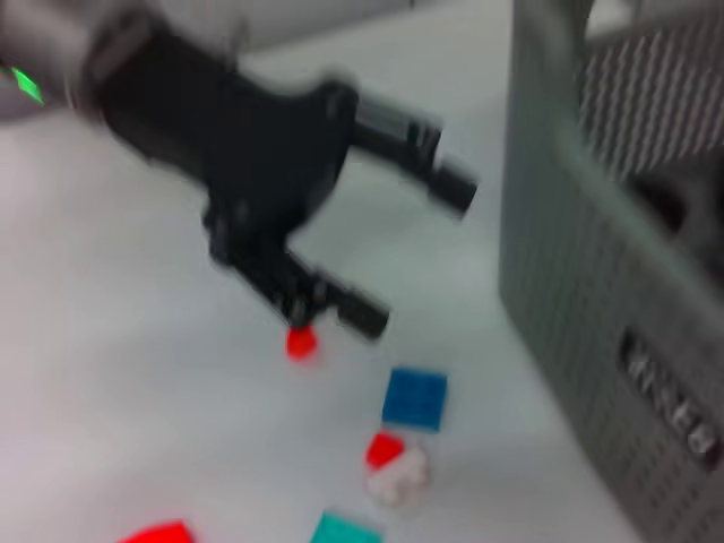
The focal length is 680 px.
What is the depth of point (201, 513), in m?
0.355
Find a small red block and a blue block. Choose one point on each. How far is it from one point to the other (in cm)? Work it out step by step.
Small red block: at (386, 447), depth: about 35.9 cm
Blue block: at (415, 393), depth: about 37.8 cm
Difference in the image plane: about 3.0 cm
Depth difference = 37.8 - 35.9 = 1.9 cm
Total distance = sqrt(difference in the image plane^2 + depth difference^2) = sqrt(3.0^2 + 1.9^2) = 3.6 cm
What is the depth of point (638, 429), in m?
0.278
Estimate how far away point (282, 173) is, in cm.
26.2
